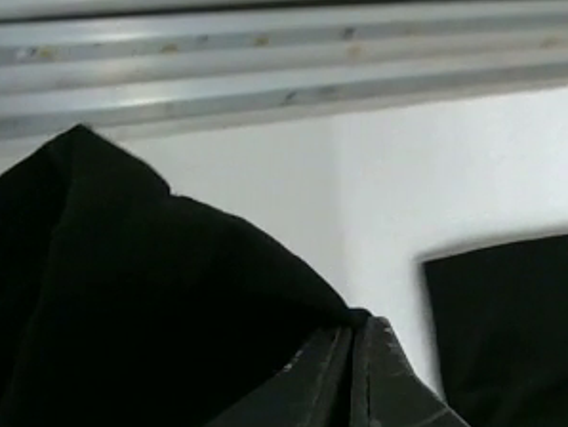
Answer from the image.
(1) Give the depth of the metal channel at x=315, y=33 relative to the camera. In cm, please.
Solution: 41.3 centimeters
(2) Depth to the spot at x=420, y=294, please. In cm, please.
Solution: 37.4 centimeters
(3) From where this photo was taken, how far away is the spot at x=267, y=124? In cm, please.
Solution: 36.2 centimeters
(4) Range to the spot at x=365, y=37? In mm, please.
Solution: 424 millimeters
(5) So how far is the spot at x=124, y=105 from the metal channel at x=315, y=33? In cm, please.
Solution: 11.6 centimeters
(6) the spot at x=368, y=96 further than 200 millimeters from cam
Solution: yes
